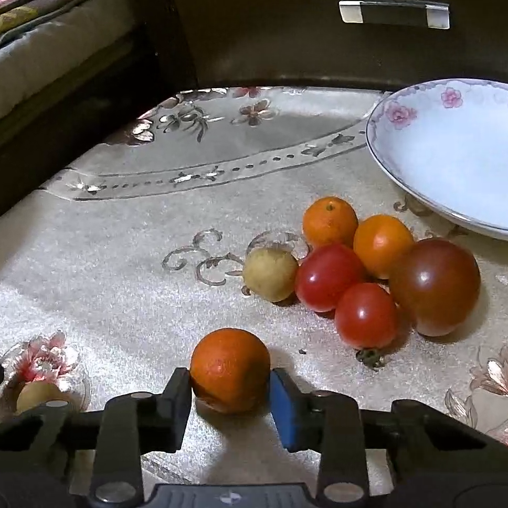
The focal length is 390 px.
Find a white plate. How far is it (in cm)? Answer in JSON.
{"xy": [493, 228], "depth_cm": 14.9}
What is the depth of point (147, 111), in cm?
42.0
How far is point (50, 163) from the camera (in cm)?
34.2
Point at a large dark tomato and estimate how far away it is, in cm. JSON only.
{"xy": [435, 285], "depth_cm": 14.2}
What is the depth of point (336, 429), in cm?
7.8
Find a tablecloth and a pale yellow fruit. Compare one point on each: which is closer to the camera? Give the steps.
Tablecloth: at (105, 271), depth ≈ 24.7 cm
Pale yellow fruit: at (270, 274), depth ≈ 18.8 cm
Comparison: 18.8 < 24.7
Answer: pale yellow fruit
